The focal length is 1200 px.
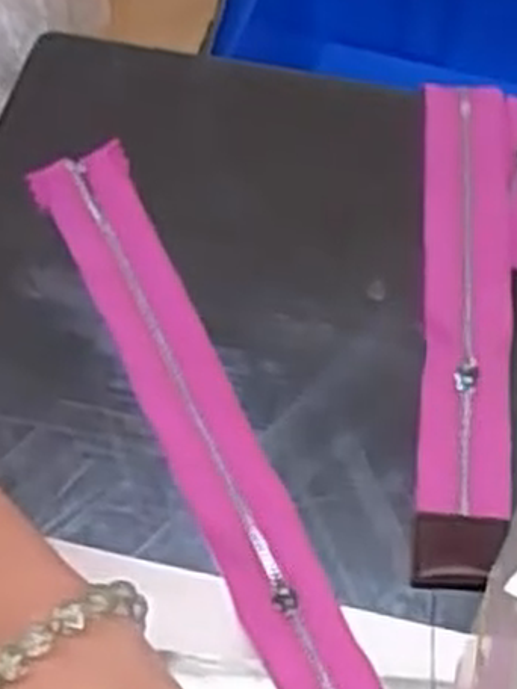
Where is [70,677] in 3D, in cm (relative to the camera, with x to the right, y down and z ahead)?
(-5.2, 9.3, 33.2)

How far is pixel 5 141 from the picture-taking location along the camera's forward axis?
0.502 m

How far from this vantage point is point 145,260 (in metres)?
0.480

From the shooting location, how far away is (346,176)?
0.486 meters

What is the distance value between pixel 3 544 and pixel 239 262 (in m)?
0.161

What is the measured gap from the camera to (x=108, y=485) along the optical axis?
432 millimetres

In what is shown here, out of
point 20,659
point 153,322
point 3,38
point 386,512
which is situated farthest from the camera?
point 3,38

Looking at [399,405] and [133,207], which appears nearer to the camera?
[399,405]

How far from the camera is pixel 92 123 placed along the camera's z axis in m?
0.508

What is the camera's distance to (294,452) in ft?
1.431

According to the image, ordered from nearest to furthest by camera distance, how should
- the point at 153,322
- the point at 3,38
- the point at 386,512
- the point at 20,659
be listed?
the point at 20,659 → the point at 386,512 → the point at 153,322 → the point at 3,38

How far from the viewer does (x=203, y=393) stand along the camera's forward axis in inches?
17.69

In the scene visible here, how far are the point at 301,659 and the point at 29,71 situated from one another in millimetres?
272

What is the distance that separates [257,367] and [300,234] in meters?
0.062

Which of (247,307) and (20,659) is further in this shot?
(247,307)

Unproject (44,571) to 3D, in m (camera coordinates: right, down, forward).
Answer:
(-0.065, 0.069, 0.363)

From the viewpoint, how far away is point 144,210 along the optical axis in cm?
49.1

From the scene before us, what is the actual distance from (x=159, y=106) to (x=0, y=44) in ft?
0.837

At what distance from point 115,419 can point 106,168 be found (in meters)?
0.112

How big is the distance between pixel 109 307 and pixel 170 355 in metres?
0.032

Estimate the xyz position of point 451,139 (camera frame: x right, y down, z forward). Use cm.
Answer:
(8.0, -8.5, 49.9)

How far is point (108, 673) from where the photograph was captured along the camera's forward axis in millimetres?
334

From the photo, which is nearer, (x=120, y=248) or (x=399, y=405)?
(x=399, y=405)
